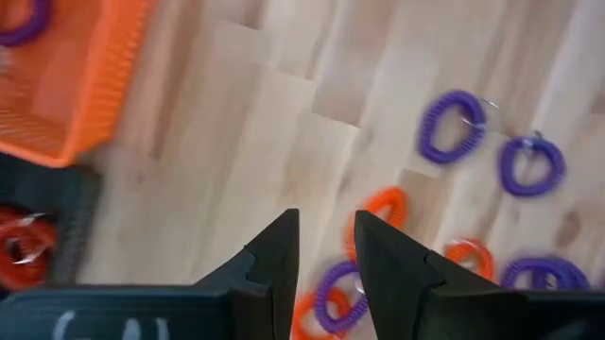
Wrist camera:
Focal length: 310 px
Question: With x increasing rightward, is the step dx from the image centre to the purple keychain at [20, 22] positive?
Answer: no

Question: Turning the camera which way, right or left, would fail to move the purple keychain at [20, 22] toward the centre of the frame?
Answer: right

